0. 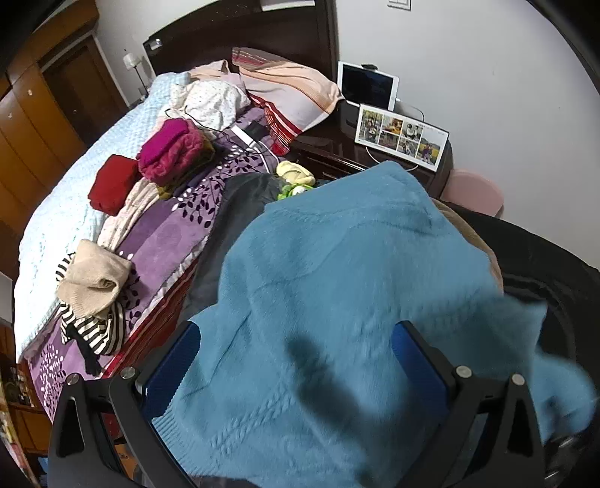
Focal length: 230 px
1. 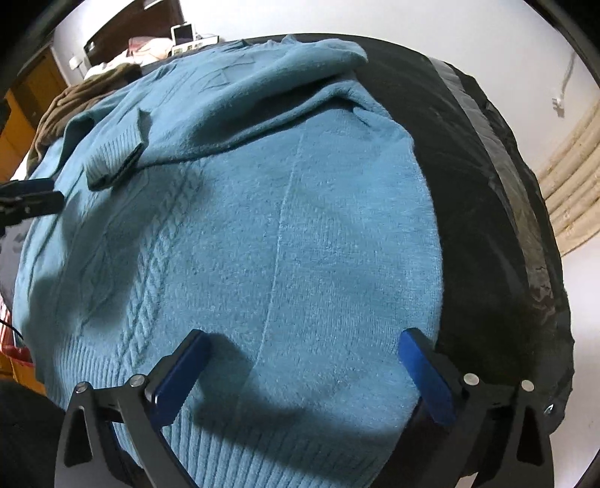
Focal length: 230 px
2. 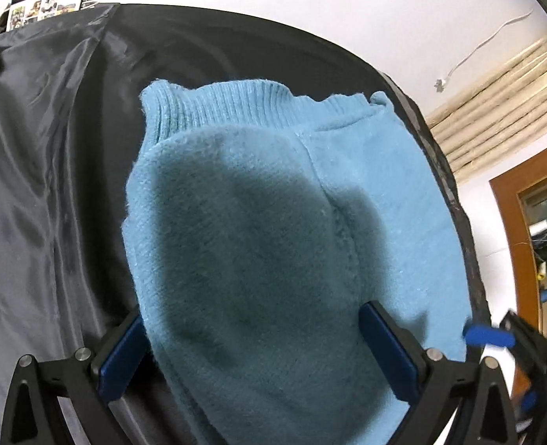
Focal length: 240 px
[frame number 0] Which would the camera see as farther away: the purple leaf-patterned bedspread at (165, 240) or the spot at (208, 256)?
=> the purple leaf-patterned bedspread at (165, 240)
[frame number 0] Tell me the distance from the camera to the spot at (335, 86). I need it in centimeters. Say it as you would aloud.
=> sixty-seven centimetres
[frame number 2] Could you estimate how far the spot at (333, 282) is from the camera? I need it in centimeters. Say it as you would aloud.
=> twelve centimetres
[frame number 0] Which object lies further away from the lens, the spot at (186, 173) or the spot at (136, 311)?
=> the spot at (186, 173)
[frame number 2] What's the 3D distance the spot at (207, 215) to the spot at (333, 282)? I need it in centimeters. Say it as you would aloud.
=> seven centimetres
